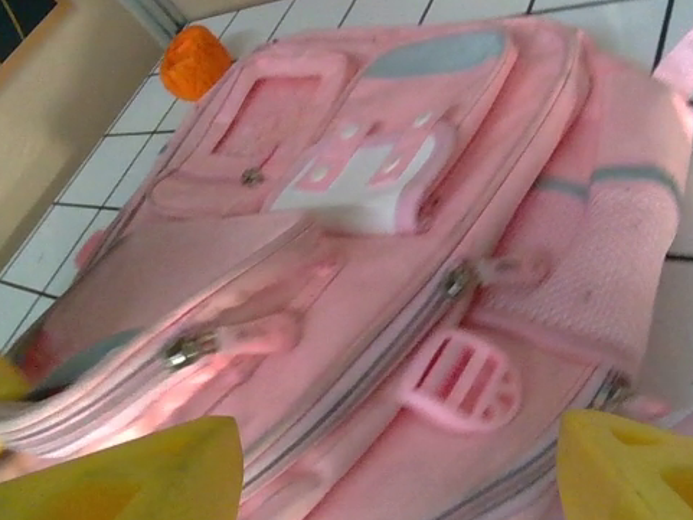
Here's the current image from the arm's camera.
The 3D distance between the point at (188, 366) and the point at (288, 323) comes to 5 cm.
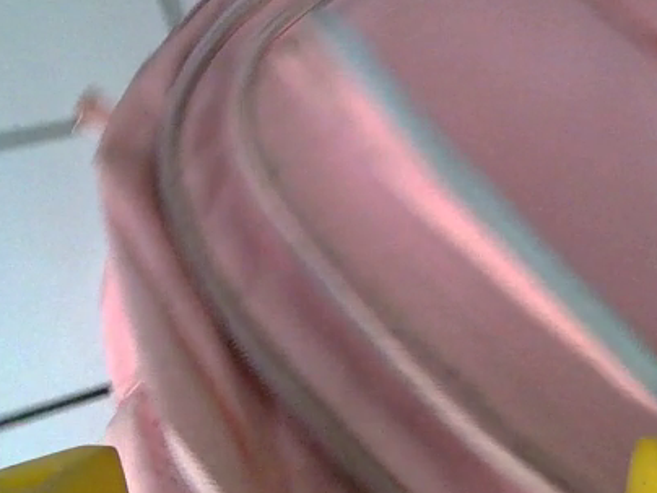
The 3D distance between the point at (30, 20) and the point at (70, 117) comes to 5 cm.
